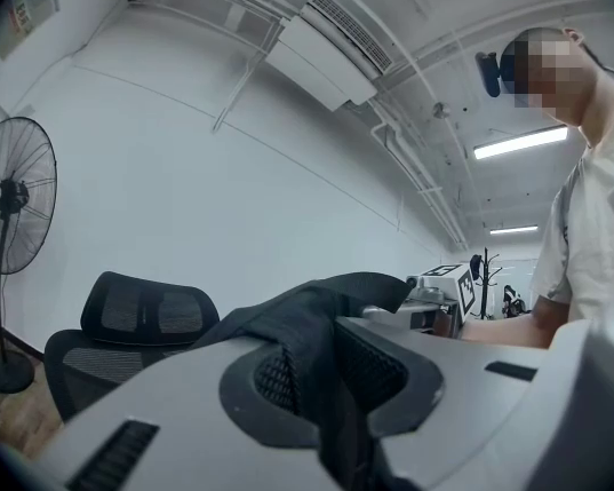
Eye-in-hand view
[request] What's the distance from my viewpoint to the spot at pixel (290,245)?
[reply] 143 cm.
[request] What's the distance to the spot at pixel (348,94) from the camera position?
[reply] 127 cm.
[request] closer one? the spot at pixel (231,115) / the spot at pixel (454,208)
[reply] The spot at pixel (231,115).
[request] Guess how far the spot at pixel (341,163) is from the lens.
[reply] 180 cm.
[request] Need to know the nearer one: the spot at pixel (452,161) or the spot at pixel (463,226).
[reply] The spot at pixel (452,161).
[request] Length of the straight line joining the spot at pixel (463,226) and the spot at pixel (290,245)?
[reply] 450 cm.
